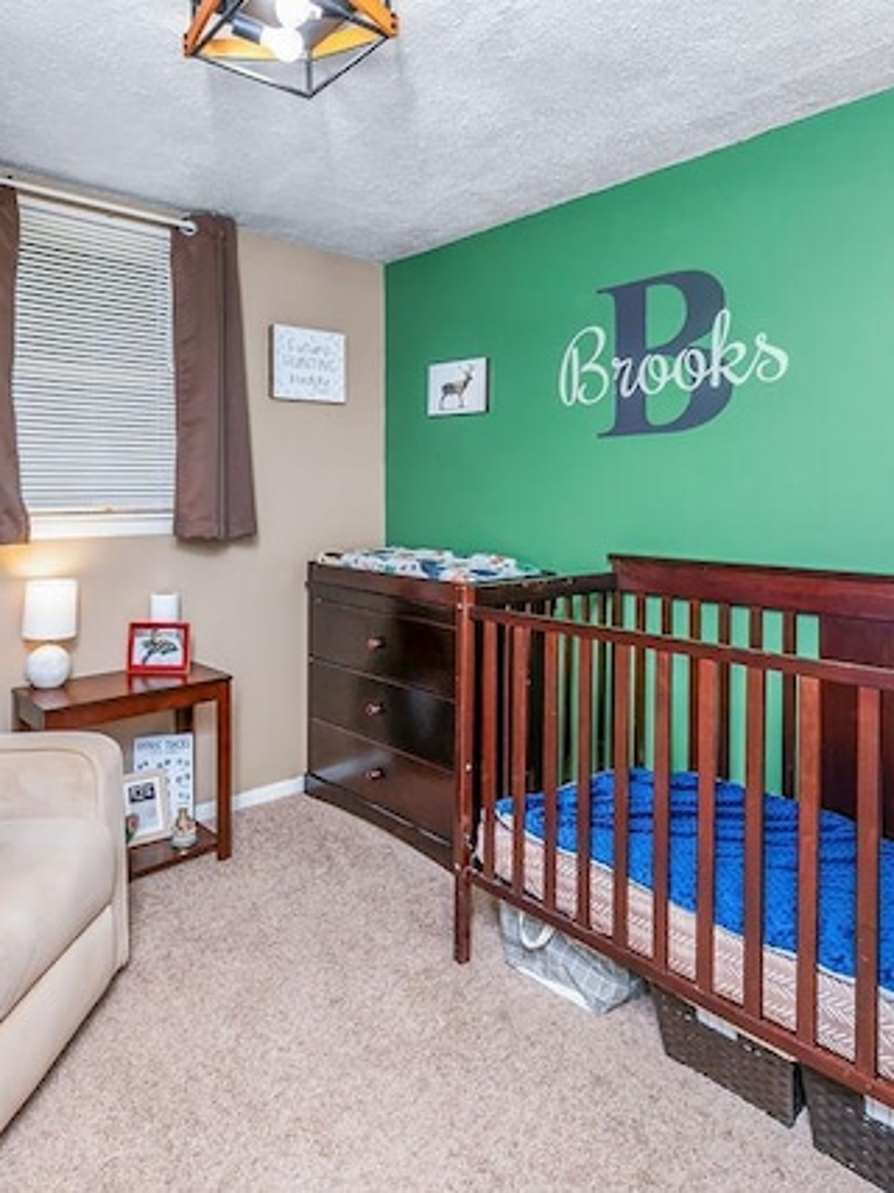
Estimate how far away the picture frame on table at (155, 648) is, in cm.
291.0
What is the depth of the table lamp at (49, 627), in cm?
264.8
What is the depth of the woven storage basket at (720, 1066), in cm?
170.7
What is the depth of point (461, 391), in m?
3.270
